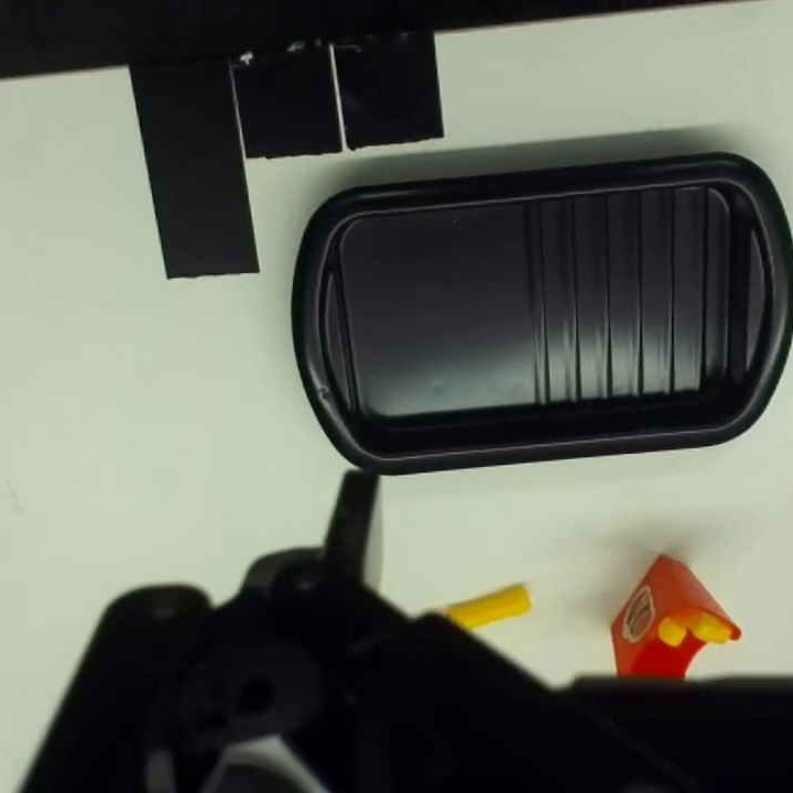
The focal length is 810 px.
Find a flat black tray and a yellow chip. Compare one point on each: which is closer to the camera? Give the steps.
Flat black tray: at (538, 313), depth: about 44.3 cm
Yellow chip: at (490, 607), depth: about 50.2 cm
Depths: 44.3 < 50.2
Closer: flat black tray
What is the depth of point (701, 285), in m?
0.438
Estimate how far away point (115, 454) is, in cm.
47.0
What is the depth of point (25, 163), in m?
0.415
